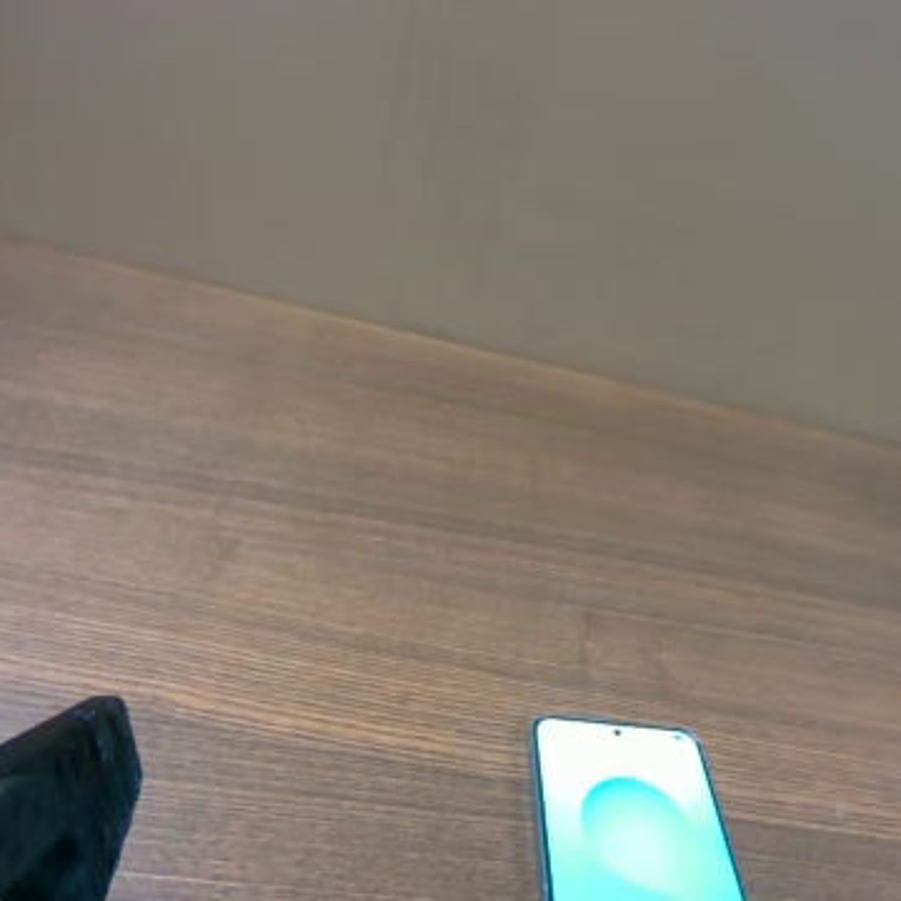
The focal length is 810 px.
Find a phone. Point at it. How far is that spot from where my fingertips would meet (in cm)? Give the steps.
Where the fingertips would meet: at (529, 739), depth ≈ 9.5 cm
Phone: at (626, 804), depth ≈ 29.3 cm
Forward = object depth − fingertip depth = 29.3 − 9.5 = 19.8 cm
Right of the fingertips ≈ 3.3 cm
Down from the fingertips ≈ 9.4 cm
Total distance = √(forward² + right² + down²) = √(19.8² + 3.3² + 9.4²) = 22.2 cm
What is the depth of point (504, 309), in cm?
60.8
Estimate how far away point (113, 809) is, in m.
0.09
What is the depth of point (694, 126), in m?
0.54
